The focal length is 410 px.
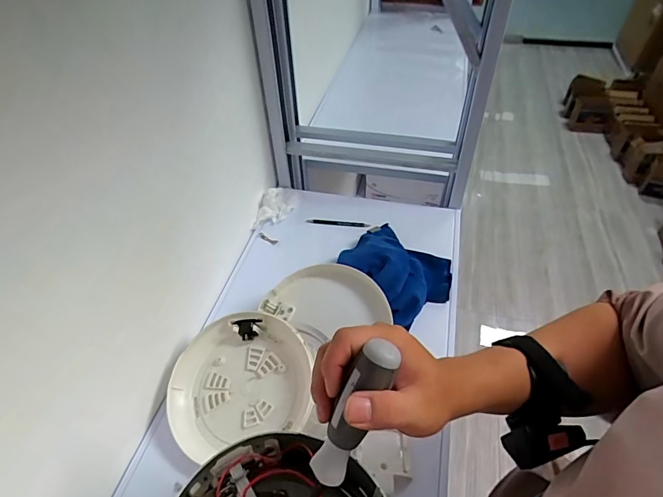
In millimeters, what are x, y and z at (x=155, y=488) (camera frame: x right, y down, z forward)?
(-226, 309, 529)

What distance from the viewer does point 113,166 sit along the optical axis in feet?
2.33

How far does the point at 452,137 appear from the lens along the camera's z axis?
191.1 centimetres

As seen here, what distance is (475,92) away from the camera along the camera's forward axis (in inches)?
28.32

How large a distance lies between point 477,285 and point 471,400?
1659 millimetres

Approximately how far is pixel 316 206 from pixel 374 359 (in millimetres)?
661

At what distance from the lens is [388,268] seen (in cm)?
66.4

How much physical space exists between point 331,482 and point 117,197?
628 mm

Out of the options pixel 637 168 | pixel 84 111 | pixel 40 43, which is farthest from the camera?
pixel 637 168

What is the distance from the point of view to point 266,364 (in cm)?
59.2

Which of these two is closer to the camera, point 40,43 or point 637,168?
point 40,43

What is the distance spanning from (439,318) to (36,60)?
0.74 meters

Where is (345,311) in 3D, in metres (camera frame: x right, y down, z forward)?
(0.022, 0.104, 0.677)

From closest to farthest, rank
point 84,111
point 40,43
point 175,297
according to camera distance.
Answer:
point 40,43 < point 84,111 < point 175,297

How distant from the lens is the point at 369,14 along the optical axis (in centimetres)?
197.4

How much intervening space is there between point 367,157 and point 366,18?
1.44 meters

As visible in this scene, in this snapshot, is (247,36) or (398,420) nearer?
(398,420)

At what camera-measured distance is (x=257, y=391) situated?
1.889 ft

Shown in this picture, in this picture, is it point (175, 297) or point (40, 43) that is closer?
point (40, 43)

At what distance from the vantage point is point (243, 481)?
1.269 feet

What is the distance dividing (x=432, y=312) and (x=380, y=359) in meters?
0.46

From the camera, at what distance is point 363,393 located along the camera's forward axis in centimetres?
27.0

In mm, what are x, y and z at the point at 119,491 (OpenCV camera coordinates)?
(-282, 322, 547)
